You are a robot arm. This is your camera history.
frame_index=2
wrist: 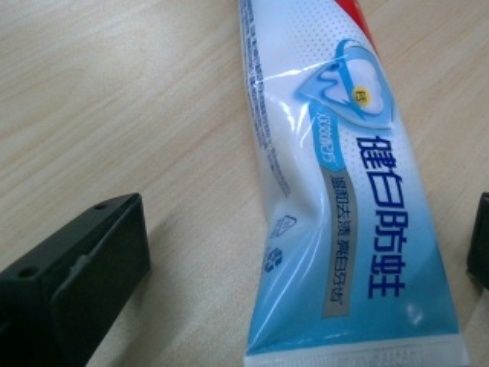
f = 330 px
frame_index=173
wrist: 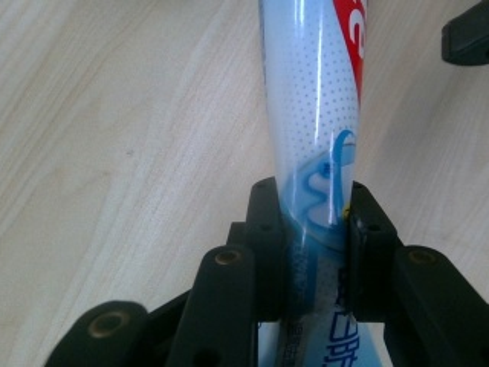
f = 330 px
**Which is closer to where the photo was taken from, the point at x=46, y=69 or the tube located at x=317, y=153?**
tube located at x=317, y=153

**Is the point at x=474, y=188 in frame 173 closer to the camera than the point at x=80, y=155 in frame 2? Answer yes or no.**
No

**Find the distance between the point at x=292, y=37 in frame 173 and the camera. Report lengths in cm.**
7.8

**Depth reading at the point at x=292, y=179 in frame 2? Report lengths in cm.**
8.7

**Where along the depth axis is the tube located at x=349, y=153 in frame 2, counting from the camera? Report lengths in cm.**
8.6

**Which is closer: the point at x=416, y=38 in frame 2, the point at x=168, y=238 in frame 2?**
point at x=168, y=238 in frame 2

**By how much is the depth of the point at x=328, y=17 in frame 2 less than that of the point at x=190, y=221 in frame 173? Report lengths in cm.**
6.8

